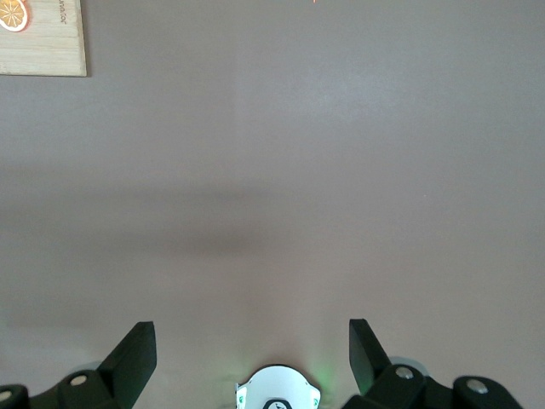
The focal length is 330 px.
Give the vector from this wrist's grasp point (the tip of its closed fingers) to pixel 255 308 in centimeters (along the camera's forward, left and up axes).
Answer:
(54.2, 2.9, -16.1)

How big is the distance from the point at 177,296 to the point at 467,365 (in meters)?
0.653

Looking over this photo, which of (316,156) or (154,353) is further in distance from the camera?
(316,156)

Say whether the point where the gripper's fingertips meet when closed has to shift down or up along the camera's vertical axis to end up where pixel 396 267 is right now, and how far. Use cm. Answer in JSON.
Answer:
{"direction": "down", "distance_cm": 6.6}

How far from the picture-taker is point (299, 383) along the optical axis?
0.717m

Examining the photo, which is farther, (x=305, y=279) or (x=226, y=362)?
(x=226, y=362)

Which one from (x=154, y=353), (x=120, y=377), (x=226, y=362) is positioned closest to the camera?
(x=120, y=377)

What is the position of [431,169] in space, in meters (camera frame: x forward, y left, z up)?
(0.630, -0.301, 0.071)

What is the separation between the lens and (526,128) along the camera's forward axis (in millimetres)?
609

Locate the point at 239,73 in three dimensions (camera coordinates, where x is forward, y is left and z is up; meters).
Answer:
(0.603, 0.064, 0.242)

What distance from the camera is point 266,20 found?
0.582m

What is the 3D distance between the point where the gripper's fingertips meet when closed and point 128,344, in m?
0.060

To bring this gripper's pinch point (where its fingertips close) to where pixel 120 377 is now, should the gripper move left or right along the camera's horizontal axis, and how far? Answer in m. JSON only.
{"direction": "left", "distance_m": 0.044}

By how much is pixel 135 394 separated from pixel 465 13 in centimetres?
71.8

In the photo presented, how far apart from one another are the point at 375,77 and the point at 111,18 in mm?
489

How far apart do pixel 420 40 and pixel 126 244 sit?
2.251 ft

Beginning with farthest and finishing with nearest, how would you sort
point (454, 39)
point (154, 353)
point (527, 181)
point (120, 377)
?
point (527, 181) > point (454, 39) > point (154, 353) > point (120, 377)

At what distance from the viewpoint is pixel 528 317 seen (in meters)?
0.692

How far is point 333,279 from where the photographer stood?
68.6cm

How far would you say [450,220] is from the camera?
65.1 centimetres

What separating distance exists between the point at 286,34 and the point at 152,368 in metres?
0.584

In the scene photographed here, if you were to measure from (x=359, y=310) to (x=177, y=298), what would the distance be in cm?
39.0

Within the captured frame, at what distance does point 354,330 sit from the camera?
0.152 m

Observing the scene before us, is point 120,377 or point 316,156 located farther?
point 316,156

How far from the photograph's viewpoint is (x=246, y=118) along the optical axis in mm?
620

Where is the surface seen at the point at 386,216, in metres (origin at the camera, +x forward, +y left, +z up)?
(0.653, -0.221, -0.020)

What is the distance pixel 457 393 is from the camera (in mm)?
96
